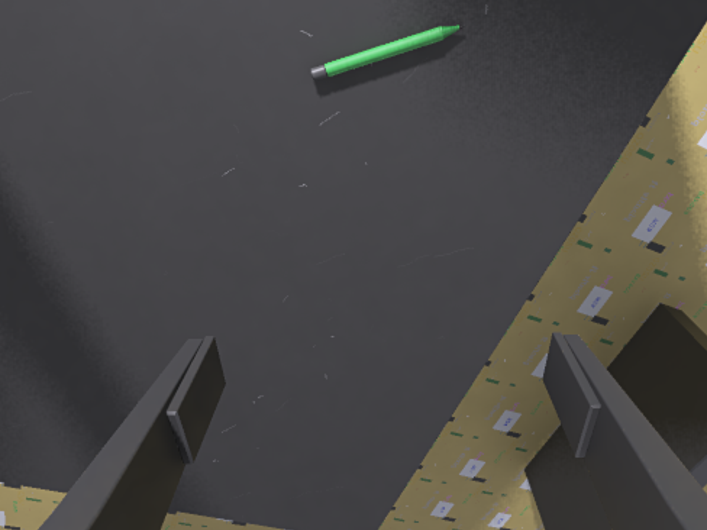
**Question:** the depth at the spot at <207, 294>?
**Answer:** 16.8 inches

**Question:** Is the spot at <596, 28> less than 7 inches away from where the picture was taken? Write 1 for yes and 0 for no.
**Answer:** 0

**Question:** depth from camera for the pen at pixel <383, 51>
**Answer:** 12.7 inches

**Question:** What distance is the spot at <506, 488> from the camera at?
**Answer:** 70.4 inches

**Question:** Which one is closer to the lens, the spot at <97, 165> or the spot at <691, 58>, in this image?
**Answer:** The spot at <97, 165>

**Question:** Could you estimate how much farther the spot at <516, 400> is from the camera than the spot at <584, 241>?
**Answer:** 11.5 inches

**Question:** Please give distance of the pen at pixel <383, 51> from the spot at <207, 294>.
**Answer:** 9.7 inches

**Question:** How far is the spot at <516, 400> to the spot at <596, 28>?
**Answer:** 56.6 inches

